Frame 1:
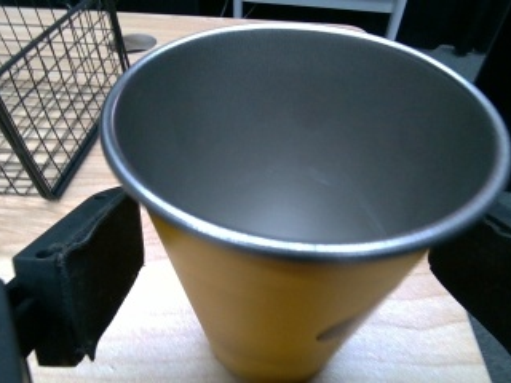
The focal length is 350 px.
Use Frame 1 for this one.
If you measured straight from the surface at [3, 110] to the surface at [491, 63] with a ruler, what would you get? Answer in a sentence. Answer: The real-world distance between the surface at [3, 110] and the surface at [491, 63] is approximately 122.0 centimetres.
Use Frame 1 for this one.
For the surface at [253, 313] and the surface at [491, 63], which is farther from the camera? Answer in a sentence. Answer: Of the surface at [253, 313] and the surface at [491, 63], the one sitting further away is the surface at [491, 63].
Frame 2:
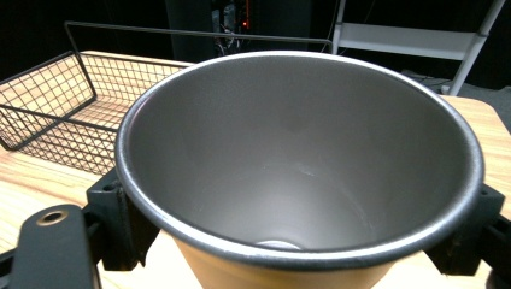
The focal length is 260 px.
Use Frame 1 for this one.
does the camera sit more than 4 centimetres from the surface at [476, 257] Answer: yes
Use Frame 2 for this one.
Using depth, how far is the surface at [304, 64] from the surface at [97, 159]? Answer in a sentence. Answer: distance from the surface at [304, 64] to the surface at [97, 159] is roughly 30.0 centimetres
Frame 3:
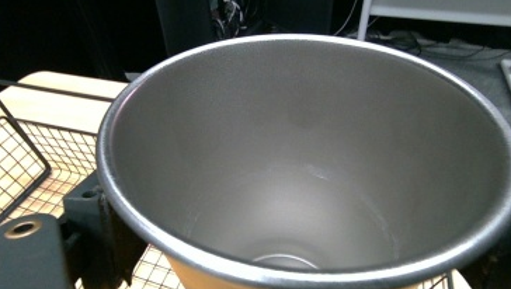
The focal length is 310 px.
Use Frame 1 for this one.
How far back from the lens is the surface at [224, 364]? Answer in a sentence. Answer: From the look of it, the surface at [224, 364] is 13.8 centimetres from the camera.
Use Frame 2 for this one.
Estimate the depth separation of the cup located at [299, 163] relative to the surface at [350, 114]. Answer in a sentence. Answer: With the surface at [350, 114] set to zero depth, the cup located at [299, 163] sits at 2.7 centimetres.
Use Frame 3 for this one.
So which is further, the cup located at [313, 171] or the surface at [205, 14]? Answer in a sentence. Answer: Comparing the surface at [205, 14] and the cup located at [313, 171], the more distant object is the surface at [205, 14].
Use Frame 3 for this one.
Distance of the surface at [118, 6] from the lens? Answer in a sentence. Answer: In camera coordinates, the surface at [118, 6] has a depth of 132.6 centimetres.
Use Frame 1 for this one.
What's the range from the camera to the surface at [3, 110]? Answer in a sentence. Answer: The camera sees the surface at [3, 110] at a depth of 15.7 centimetres.
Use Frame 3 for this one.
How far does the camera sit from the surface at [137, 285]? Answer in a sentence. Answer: The distance from the camera to the surface at [137, 285] is 23.8 centimetres.
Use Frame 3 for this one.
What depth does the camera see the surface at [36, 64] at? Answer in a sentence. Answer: The distance between the lens and the surface at [36, 64] is 111.8 centimetres.
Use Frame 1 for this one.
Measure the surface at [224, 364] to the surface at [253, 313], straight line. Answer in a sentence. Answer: The straight-line distance between the surface at [224, 364] and the surface at [253, 313] is 8.0 centimetres.
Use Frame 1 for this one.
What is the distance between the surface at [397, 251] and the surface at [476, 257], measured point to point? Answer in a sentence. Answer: The segment joining the surface at [397, 251] and the surface at [476, 257] has a length of 3.7 centimetres.
